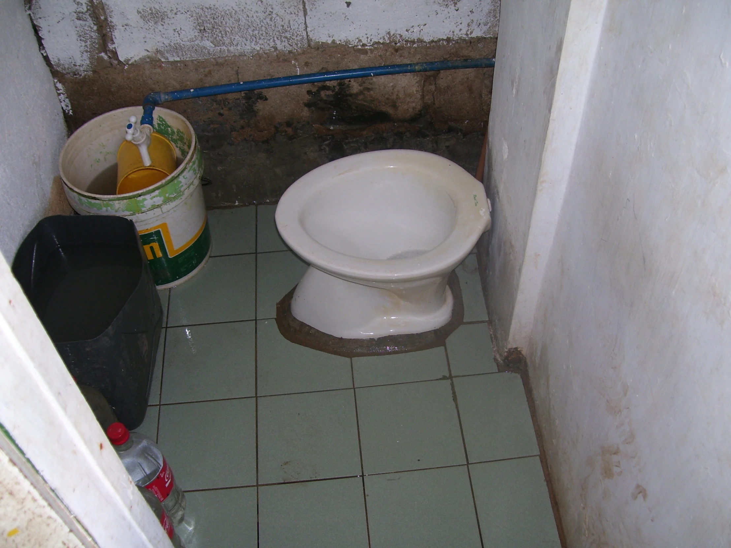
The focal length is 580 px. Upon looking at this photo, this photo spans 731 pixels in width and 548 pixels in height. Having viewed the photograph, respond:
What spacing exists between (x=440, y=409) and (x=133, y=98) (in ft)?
4.54

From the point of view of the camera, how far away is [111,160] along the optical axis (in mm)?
1923

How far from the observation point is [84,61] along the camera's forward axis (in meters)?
1.80

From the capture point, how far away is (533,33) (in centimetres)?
122

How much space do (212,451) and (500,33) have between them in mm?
1373

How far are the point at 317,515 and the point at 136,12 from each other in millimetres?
1508

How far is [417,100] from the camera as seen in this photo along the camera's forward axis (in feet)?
6.48

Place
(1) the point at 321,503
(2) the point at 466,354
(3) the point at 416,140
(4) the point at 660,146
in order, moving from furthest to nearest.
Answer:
(3) the point at 416,140
(2) the point at 466,354
(1) the point at 321,503
(4) the point at 660,146

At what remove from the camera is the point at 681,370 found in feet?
2.59

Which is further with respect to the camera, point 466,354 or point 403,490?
point 466,354

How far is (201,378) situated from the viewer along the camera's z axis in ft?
5.71

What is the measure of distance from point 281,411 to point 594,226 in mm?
1003

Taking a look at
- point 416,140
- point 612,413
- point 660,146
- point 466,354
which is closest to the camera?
point 660,146

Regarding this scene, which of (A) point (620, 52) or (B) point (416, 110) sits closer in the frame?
(A) point (620, 52)

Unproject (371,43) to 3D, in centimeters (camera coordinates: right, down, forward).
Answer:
(2, -73, 184)

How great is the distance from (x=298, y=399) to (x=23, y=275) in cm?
80

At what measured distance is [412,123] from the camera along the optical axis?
2.05m

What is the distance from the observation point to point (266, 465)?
1.56 meters

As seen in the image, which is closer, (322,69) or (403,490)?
(403,490)

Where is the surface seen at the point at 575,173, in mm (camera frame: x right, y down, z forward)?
(418, -199, 1159)

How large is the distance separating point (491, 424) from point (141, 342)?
98 centimetres

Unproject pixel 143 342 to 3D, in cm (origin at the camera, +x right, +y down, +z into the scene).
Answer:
(-61, 19, 159)

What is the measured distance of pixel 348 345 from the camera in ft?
5.88
